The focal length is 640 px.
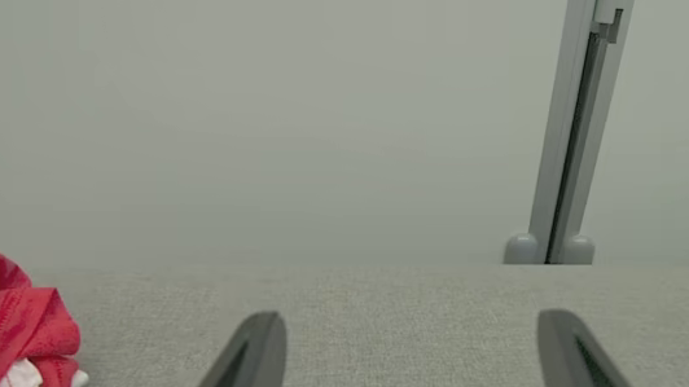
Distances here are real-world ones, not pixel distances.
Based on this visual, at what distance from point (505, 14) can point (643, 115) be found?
0.20 metres

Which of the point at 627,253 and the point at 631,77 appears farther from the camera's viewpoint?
the point at 627,253

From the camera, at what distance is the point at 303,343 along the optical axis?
34.2 centimetres

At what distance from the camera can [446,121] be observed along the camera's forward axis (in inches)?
28.39

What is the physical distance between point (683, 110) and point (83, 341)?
0.67m

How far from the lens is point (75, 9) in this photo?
0.68m

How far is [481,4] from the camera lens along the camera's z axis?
674mm

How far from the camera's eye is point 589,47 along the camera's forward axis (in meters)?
0.70

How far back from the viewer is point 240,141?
0.73 m

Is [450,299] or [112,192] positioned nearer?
[450,299]

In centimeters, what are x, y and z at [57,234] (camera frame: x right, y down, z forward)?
(-32.8, 5.1, 77.9)

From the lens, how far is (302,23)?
2.252 feet

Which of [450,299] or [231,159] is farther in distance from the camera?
[231,159]

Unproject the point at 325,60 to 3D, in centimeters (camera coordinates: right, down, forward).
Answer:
(-1.6, -13.7, 69.8)

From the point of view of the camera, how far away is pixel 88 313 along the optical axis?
38.1 cm

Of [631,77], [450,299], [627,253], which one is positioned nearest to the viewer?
[450,299]

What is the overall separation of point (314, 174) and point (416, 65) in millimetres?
167

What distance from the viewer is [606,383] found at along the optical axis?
0.08 metres

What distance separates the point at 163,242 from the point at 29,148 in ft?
0.56

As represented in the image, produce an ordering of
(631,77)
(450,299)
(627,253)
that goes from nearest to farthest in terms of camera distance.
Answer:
(450,299) < (631,77) < (627,253)

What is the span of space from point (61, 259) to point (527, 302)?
602mm

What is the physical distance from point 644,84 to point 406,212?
1.011 ft

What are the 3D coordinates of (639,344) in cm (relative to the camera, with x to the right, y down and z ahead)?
(16.6, 8.4, 33.3)
